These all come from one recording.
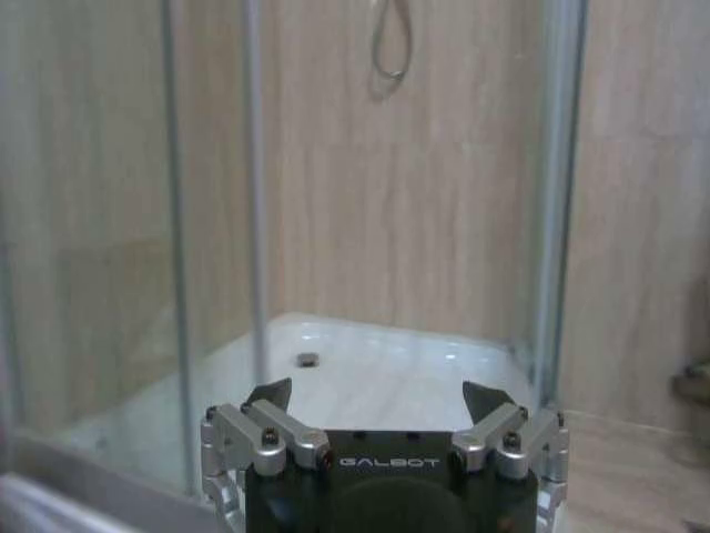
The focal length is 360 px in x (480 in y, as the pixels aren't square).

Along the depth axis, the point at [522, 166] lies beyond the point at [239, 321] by 59 cm.
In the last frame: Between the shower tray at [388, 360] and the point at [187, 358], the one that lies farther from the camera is the shower tray at [388, 360].
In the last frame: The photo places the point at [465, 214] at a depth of 113 cm.
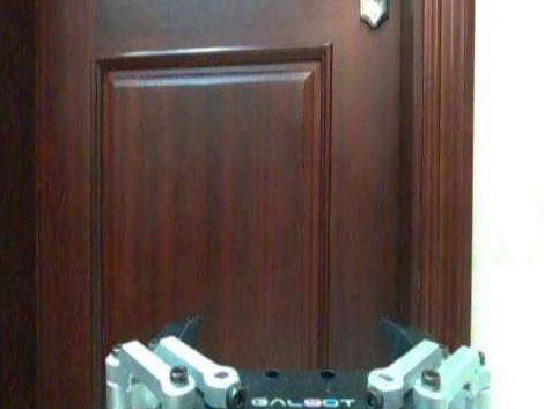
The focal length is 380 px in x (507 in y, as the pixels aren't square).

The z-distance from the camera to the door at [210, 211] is 69 cm.
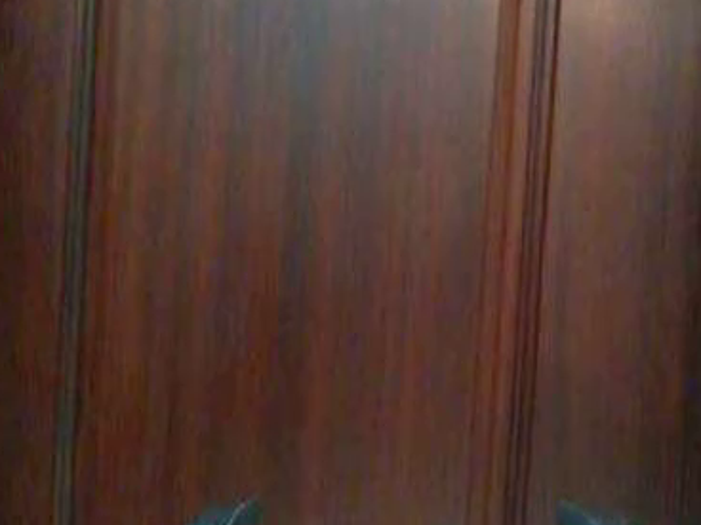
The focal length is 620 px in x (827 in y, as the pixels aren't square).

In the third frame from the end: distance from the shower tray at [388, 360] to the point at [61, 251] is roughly 85 cm
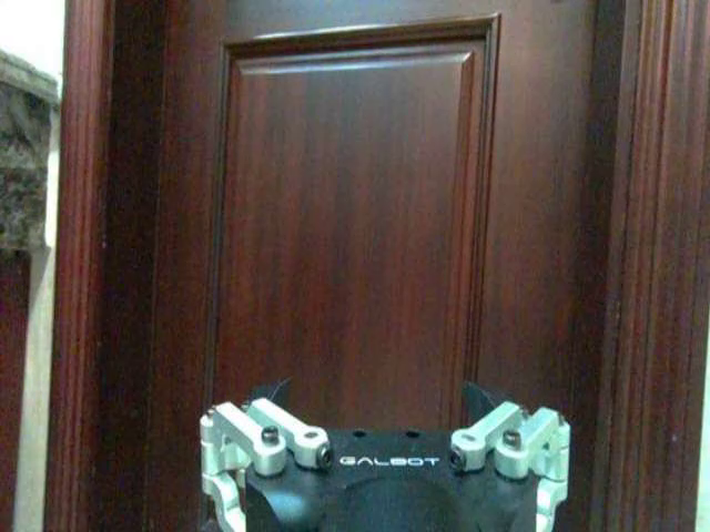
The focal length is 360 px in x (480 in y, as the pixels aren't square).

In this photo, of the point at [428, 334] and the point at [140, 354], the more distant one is the point at [140, 354].
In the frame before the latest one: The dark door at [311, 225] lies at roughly 55 cm from the camera.
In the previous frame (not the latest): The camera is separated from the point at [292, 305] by 56 cm.
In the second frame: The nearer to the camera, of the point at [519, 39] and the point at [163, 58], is the point at [519, 39].
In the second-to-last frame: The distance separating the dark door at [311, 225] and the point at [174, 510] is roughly 24 cm.
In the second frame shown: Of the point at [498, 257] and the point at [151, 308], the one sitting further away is the point at [151, 308].
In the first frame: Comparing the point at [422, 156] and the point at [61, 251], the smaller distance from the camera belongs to the point at [61, 251].
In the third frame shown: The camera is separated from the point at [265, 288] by 56 cm.
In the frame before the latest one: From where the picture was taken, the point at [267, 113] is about 57 cm away.
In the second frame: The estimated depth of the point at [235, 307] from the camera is 68 cm.
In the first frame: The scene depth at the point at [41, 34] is 53 cm.
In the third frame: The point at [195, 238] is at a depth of 59 cm.
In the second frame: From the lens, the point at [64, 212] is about 73 cm away.
